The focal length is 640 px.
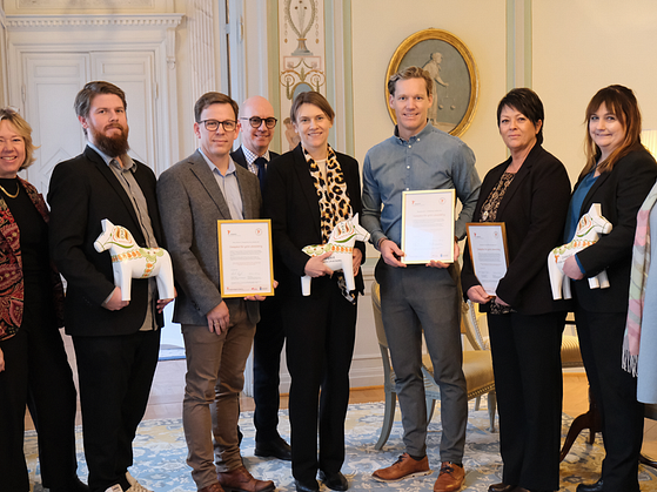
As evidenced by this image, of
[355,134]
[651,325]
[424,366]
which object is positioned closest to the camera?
[651,325]

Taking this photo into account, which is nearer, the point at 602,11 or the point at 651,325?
the point at 651,325

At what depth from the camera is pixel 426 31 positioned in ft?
15.6

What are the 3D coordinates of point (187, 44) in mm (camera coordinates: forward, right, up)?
(6728, -1458, 2094)

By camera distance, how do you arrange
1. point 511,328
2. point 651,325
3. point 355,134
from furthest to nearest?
1. point 355,134
2. point 511,328
3. point 651,325

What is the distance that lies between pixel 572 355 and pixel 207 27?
472 centimetres

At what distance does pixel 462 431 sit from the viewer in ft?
9.93

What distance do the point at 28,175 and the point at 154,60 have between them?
1.73 meters

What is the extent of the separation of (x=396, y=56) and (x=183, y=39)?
2944mm

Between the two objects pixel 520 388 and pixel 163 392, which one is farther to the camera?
pixel 163 392

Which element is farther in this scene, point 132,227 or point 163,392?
point 163,392

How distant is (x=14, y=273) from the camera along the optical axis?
253cm

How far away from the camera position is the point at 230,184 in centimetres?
288

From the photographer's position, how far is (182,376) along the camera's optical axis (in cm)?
541

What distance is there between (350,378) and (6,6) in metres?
5.06

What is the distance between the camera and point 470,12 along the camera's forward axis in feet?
15.9

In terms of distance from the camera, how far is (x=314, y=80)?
462 centimetres

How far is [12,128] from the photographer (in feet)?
8.52

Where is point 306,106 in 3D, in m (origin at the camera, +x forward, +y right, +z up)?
(2.83, -0.10, 0.61)

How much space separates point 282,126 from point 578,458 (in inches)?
112

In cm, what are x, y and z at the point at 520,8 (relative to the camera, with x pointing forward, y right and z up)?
(490, 147, 182)

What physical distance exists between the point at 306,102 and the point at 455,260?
0.97m

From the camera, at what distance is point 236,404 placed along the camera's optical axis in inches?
122
